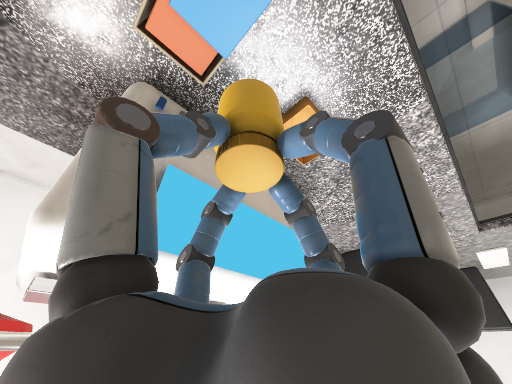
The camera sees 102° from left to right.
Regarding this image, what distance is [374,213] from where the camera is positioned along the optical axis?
2.44 inches

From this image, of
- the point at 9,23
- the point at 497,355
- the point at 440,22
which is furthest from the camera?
the point at 497,355

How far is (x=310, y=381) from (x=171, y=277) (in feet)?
1.704

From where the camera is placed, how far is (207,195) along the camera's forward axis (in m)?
0.530

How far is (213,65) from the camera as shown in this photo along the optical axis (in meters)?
0.528

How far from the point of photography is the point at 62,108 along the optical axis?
27.09 inches

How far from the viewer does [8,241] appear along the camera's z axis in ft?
6.887

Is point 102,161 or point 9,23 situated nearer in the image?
point 102,161

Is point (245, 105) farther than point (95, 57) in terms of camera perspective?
No

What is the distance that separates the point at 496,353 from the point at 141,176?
350.8 cm

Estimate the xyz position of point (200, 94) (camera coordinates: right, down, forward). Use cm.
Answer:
(-17.2, -30.2, 64.4)

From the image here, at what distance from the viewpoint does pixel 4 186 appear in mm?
2246

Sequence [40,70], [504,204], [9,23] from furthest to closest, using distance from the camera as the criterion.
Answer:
[504,204] → [40,70] → [9,23]

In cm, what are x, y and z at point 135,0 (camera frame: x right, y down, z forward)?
(-27.3, -43.4, 47.1)

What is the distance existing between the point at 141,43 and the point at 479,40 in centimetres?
188.5

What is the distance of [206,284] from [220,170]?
79 mm

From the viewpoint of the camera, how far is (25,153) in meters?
2.077

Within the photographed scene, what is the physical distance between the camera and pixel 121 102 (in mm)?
80

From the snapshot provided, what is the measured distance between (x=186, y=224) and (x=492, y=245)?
2186 mm

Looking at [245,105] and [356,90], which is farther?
[356,90]

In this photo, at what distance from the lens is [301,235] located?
0.525 feet

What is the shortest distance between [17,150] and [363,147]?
312.1 centimetres

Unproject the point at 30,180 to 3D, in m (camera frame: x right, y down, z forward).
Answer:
(-2.625, -0.134, 2.416)
